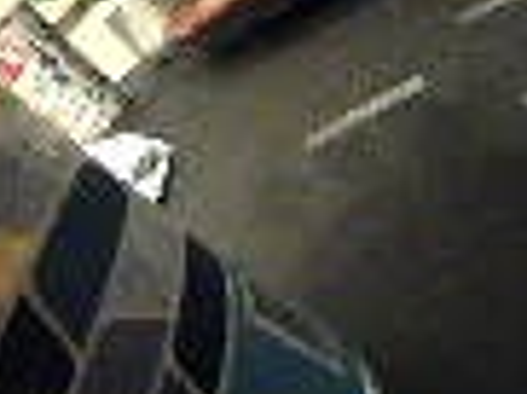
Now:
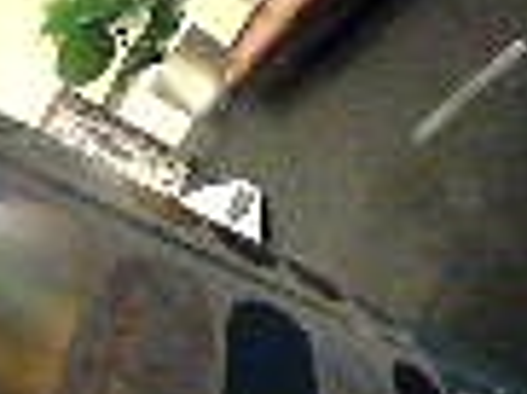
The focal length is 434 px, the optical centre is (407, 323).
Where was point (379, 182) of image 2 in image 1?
[281, 169]
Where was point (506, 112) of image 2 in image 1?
[411, 128]
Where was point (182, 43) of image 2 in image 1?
out of view
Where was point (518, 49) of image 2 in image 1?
[441, 71]
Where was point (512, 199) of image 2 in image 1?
[387, 215]
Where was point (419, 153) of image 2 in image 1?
[323, 150]
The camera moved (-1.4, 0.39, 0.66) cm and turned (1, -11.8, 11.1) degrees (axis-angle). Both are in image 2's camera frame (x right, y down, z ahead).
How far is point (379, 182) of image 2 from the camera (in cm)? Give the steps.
Same point in image 1: (281, 169)
Lens distortion: too large to triangulate
Depth by eye ≈ 15.4 cm
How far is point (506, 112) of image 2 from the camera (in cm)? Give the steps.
Same point in image 1: (411, 128)
Lens distortion: too large to triangulate
Depth by eye ≈ 12.0 cm
